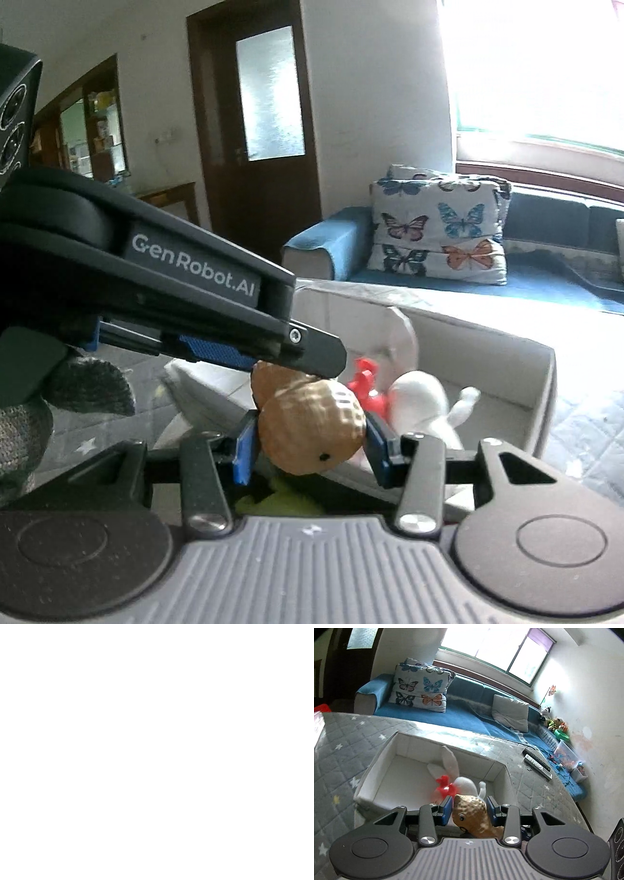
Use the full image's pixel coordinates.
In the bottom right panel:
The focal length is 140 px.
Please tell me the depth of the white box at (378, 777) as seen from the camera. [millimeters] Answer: 232 millimeters
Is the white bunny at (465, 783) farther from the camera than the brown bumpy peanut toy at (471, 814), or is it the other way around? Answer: The white bunny
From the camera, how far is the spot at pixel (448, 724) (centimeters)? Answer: 126.3 centimeters
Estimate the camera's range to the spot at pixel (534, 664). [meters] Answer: 2.268 meters
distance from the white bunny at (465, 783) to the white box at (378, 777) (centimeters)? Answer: 17.4 centimeters
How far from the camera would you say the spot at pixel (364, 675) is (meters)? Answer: 1.220 meters
